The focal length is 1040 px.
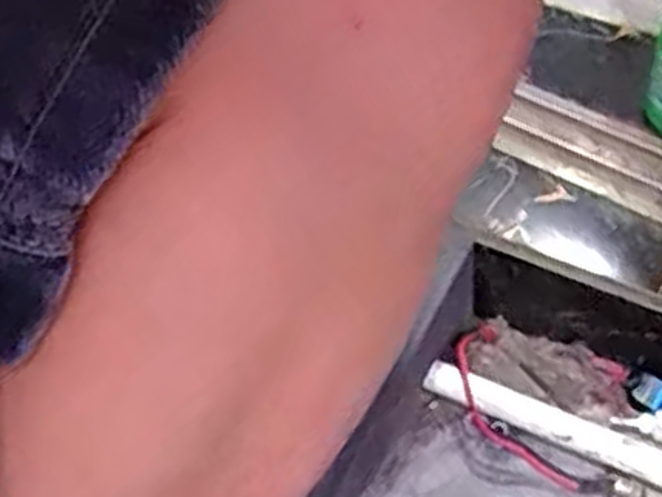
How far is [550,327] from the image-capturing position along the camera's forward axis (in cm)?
68.1

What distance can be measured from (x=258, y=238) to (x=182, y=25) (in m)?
0.055

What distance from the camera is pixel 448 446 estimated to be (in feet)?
2.109

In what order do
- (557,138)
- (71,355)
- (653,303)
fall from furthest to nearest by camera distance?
(557,138)
(653,303)
(71,355)

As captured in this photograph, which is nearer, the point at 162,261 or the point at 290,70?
the point at 290,70

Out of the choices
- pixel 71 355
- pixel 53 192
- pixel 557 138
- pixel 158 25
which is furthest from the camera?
pixel 557 138

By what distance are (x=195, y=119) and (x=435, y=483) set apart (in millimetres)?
460

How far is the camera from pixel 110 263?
0.737 feet

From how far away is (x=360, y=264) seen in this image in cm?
23.5

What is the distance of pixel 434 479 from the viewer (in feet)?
2.053

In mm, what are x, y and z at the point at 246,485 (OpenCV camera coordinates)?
(-24, 67, 296)

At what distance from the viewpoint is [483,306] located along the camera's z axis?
0.698m

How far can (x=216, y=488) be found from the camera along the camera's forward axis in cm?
29.0

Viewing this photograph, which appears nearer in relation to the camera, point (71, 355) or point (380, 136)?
point (380, 136)

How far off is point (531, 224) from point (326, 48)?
0.490 metres

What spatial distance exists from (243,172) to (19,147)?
1.68 inches

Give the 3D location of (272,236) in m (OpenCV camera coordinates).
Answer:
(-0.012, -0.002, 0.222)

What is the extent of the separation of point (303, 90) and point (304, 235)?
3.7 centimetres

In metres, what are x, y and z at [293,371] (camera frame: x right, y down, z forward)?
(-0.009, 0.030, 0.255)

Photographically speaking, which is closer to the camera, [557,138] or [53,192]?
[53,192]

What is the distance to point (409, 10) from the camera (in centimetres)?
18.8

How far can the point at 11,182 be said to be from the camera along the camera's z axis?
20.7 cm

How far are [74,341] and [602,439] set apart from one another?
1.489ft
